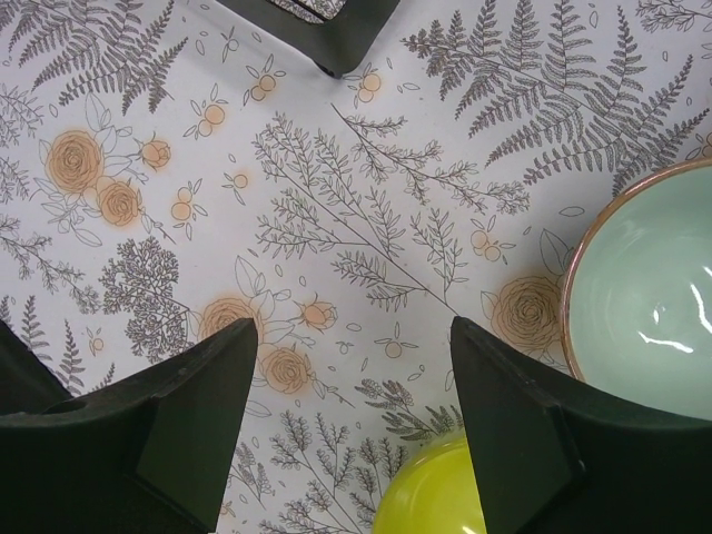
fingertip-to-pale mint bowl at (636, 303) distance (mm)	148
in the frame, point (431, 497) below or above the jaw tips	below
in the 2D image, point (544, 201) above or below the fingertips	above
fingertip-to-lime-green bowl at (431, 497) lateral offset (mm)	right: 38
